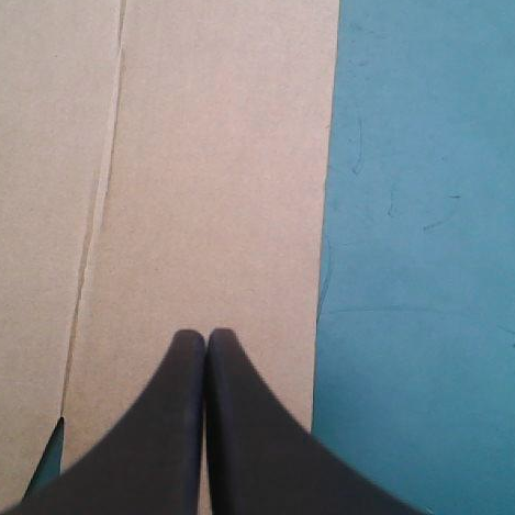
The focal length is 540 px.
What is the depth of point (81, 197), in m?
0.240
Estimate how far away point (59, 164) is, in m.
0.243
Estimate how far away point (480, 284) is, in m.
0.222
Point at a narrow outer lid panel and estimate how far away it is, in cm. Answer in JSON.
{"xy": [220, 186], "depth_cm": 23.7}
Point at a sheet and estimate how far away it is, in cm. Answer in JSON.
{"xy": [439, 208], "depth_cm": 22.9}
